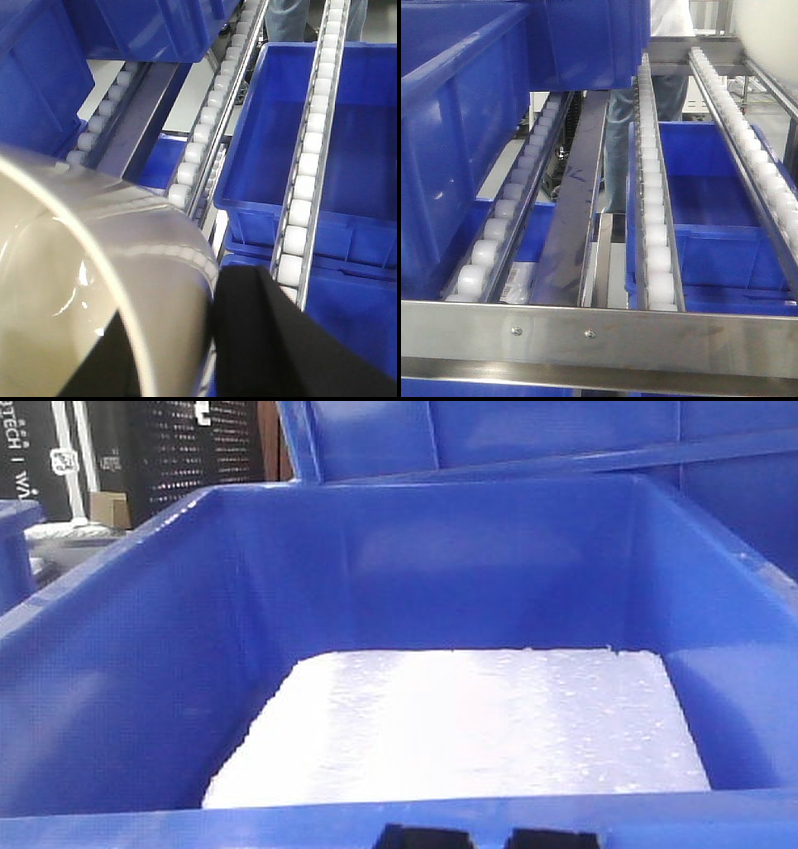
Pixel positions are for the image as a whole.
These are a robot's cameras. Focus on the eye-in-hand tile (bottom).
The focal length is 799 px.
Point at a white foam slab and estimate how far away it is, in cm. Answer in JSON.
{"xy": [467, 719], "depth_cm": 44.9}
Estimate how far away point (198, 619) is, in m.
0.527
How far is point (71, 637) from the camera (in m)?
0.368
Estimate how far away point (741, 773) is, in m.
0.375
